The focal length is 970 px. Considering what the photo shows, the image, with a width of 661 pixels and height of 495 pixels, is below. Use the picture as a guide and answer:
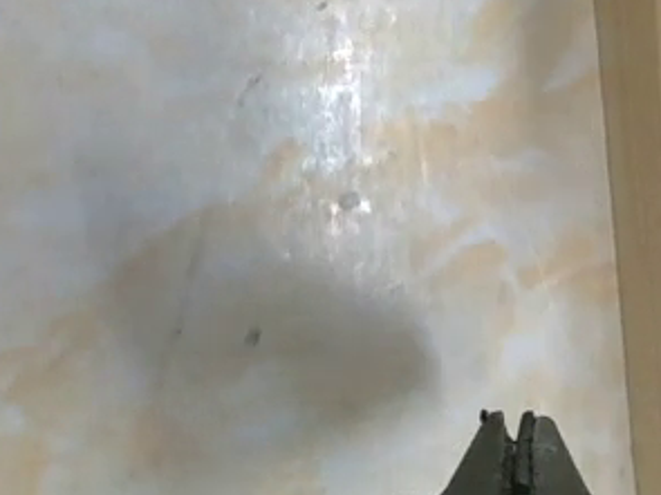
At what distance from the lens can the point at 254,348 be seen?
14.5 cm

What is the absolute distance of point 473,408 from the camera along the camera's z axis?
0.16 m

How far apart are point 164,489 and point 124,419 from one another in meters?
0.01

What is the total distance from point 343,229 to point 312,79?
0.88 inches

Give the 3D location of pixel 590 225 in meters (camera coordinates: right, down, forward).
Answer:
(0.045, -0.004, 0.162)

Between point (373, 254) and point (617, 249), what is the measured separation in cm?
4.8

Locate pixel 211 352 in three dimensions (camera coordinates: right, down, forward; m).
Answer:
(-0.016, 0.015, 0.143)

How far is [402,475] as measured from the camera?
162mm

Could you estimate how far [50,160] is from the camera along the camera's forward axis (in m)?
0.13

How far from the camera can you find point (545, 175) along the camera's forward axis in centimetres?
15.6

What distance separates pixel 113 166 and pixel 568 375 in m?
0.09

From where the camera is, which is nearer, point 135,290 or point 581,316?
point 135,290

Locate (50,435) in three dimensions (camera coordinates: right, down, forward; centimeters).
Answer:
(-3.6, 2.5, 13.7)

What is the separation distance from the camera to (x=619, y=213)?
162 mm

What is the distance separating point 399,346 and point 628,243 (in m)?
0.04

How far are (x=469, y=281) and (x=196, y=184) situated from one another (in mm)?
47

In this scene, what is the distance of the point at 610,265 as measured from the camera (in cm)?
16.7

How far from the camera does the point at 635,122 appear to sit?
0.500 ft

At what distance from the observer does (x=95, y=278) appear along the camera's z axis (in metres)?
0.13
